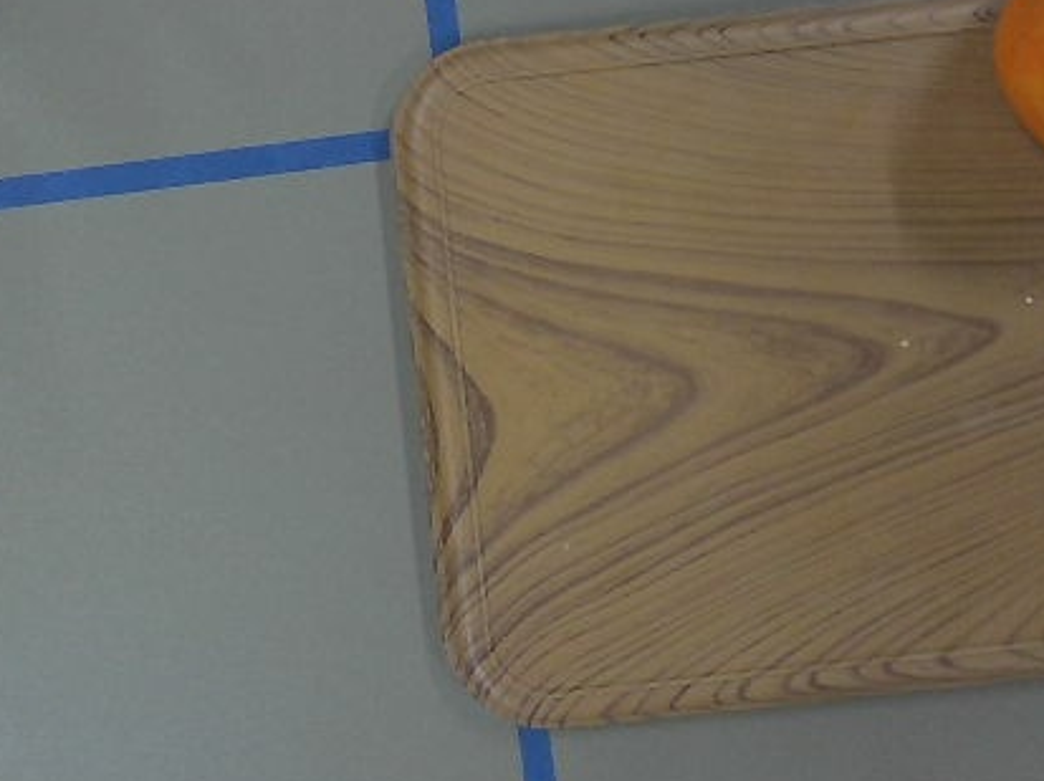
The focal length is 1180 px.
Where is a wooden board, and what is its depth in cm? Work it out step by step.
Location: (810, 372)
Edges: (779, 16), (848, 692)
Apparent size = sqrt((848 - 779)^2 + (692 - 16)^2) = 680 px
True size ≈ 21.3 cm
Distance = focal length * true size / apparent size = 1180 * 21.3 / 680 = 37.0 cm
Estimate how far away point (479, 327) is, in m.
0.37
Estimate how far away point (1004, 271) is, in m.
0.37
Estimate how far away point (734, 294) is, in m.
0.37
